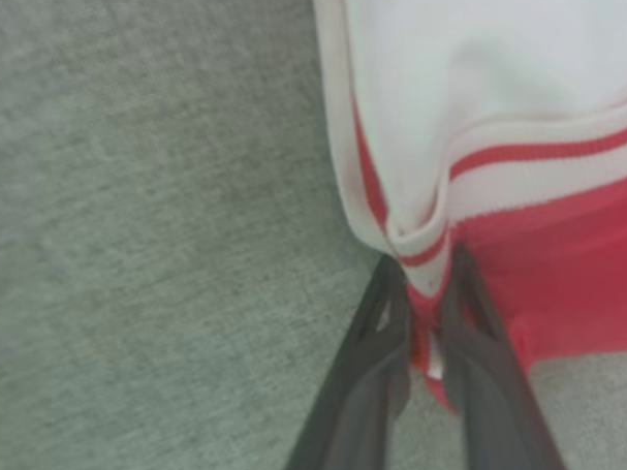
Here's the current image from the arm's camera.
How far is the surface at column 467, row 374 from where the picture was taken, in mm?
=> 72 mm
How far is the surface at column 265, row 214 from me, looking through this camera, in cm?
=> 9.2 cm
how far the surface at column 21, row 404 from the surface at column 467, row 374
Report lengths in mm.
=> 83 mm
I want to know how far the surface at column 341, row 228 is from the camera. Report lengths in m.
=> 0.092 m
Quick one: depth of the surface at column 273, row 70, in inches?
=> 3.3 in
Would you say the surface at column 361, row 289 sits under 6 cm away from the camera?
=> no
